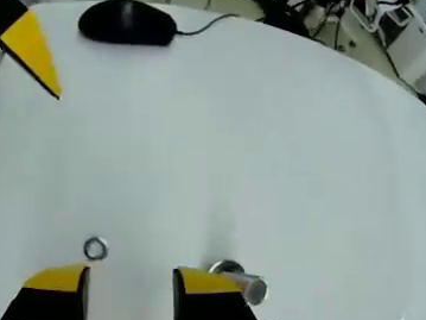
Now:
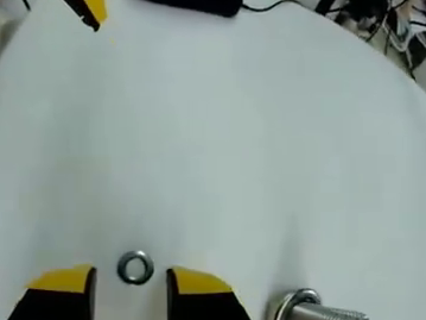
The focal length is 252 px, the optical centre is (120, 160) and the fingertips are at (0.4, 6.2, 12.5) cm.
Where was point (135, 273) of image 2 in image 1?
[94, 251]
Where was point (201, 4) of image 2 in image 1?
[141, 38]
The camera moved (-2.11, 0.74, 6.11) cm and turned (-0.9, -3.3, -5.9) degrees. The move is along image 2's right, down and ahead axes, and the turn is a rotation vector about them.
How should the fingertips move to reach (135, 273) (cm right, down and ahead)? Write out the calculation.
In image 1: (94, 251)
Lens distortion: too large to triangulate
Estimated depth ~ 12.6 cm
Right of the camera ~ 0.8 cm
Down from the camera ~ 6.0 cm
Offset = (right, down, depth) - fingertips = (0.8, 6.0, 12.6) - (0.4, 6.2, 12.5) = (0.4, -0.2, 0.1) cm
Between the fingers? yes
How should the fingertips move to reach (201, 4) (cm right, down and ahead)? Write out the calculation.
In image 1: (141, 38)
Lens distortion: too large to triangulate
Estimated depth ~ 18.5 cm
Right of the camera ~ 7.2 cm
Down from the camera ~ -13.9 cm
Offset = (right, down, depth) - fingertips = (7.2, -13.9, 18.5) - (0.4, 6.2, 12.5) = (6.8, -20.1, 6.0) cm
Between the fingers? no
